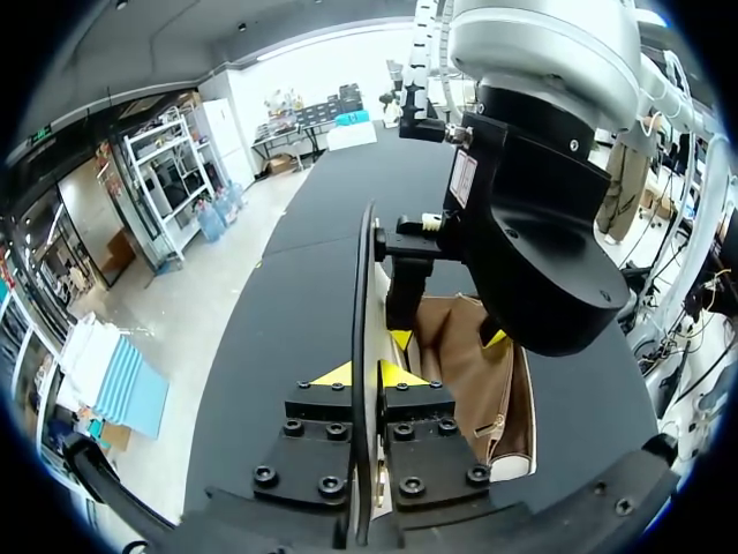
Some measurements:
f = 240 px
From the lens, the surface at <325, 330> is about 37.8 cm away.
The distance between the lens and the surface at <569, 212> is 8.6 cm.
The depth of the surface at <224, 364> is 35.4 cm.
Measured from the camera, the surface at <242, 253> is 238.7 cm away.
The surface at <560, 187> has a depth from the camera of 8.2 cm.
